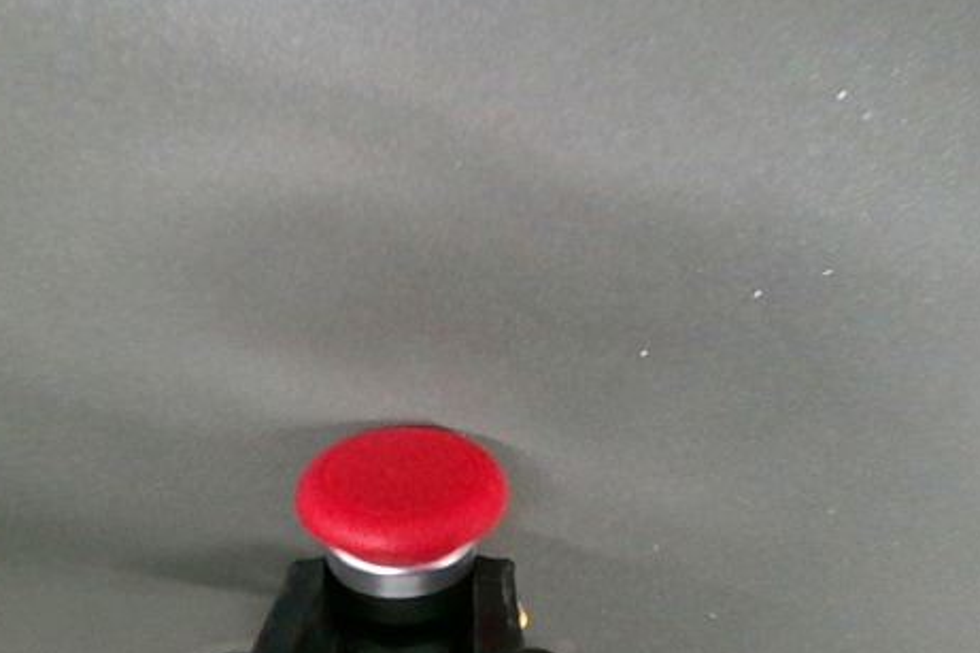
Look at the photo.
- The red button width? (in cm) Round it.
- about 4 cm
